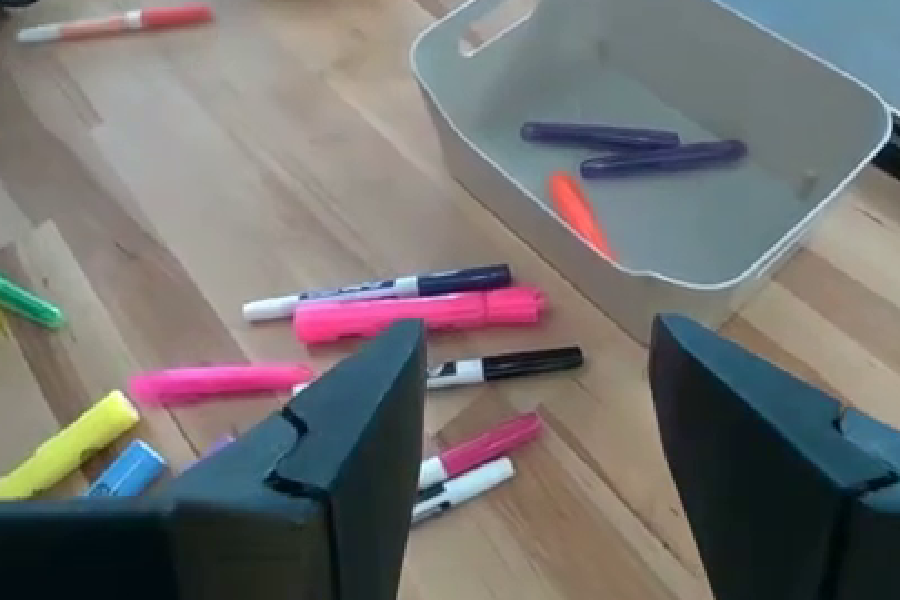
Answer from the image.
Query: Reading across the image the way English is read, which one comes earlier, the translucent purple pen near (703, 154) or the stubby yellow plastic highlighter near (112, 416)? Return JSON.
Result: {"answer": "the stubby yellow plastic highlighter"}
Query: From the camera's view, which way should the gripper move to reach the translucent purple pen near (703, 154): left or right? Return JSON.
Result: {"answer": "right"}
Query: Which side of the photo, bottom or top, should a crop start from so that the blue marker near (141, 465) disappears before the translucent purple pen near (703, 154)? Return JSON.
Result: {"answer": "bottom"}
